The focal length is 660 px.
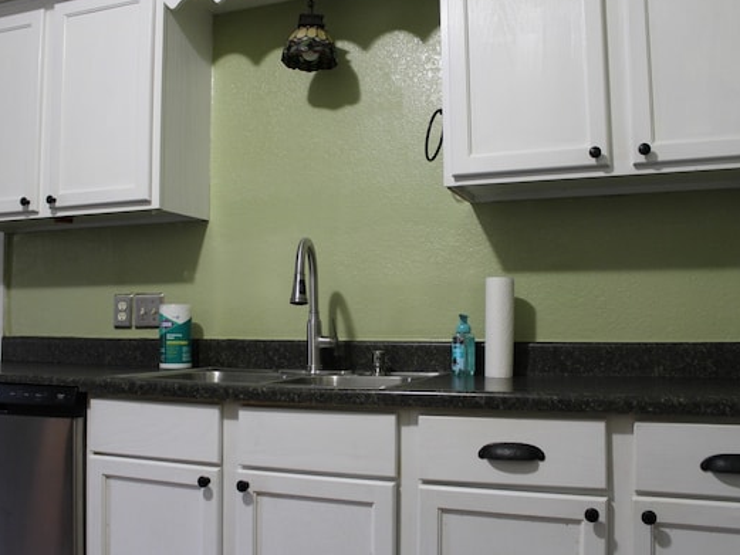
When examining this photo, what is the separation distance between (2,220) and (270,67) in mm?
1099

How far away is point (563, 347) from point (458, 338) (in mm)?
305

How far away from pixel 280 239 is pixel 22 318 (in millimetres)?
1170

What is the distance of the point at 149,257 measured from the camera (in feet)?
7.87

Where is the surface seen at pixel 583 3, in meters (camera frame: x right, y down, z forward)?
(0.53, -0.68, 1.65)

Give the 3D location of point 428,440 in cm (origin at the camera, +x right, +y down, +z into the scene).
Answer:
(13, 36, 145)

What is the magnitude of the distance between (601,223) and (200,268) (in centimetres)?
133

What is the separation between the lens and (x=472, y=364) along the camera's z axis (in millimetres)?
1893

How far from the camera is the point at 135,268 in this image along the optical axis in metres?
2.42

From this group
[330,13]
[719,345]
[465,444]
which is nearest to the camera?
[465,444]

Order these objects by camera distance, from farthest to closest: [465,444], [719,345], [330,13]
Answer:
[330,13], [719,345], [465,444]

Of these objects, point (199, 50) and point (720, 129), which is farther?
point (199, 50)

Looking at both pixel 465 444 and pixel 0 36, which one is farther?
pixel 0 36

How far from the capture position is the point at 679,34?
159 cm

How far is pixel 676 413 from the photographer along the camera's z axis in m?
1.33

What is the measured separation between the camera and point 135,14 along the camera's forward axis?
83.4 inches

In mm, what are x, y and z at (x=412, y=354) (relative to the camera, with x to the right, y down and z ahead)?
(131, 236, 2031)

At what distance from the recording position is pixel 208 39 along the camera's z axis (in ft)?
7.72

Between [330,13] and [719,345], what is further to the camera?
[330,13]

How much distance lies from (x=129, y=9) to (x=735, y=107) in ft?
5.86

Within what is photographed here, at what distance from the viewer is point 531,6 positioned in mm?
1691

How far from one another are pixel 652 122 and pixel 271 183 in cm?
121

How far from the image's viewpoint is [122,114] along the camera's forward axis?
212 centimetres
